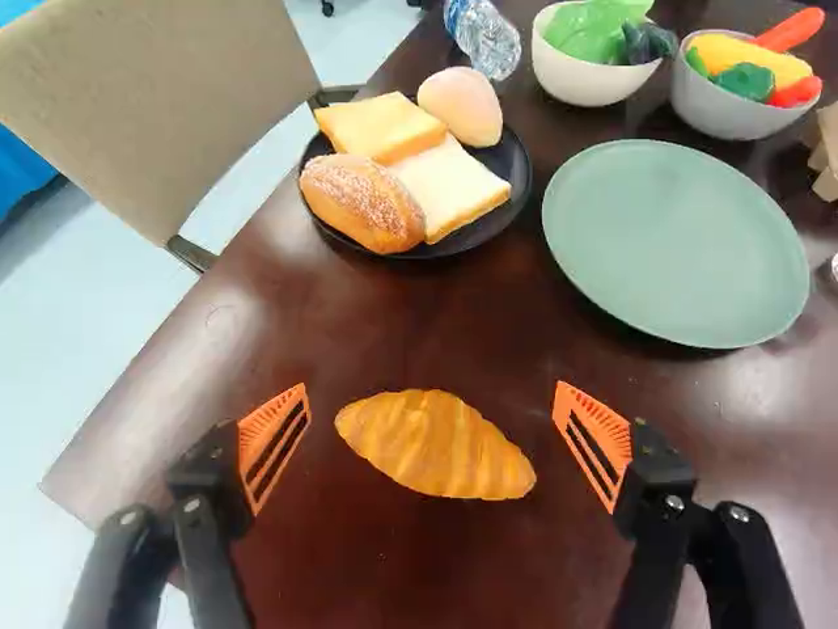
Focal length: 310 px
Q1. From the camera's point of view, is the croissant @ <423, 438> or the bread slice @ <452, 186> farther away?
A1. the bread slice

